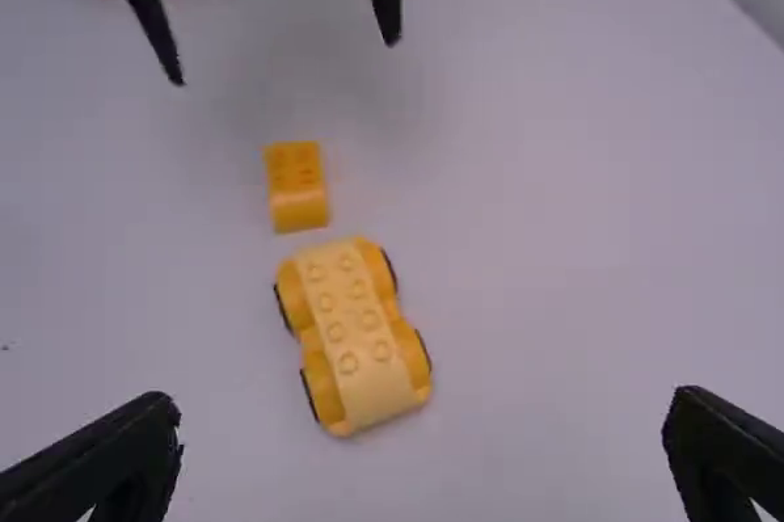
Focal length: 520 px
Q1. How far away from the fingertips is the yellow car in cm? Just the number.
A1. 14.0

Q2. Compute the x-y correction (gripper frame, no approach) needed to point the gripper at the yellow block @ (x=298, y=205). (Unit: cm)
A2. left: 7.2 and down: 4.3

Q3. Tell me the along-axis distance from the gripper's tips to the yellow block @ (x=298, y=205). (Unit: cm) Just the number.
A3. 20.2

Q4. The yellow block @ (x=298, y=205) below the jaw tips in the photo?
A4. no

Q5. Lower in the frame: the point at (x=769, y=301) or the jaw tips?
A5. the jaw tips

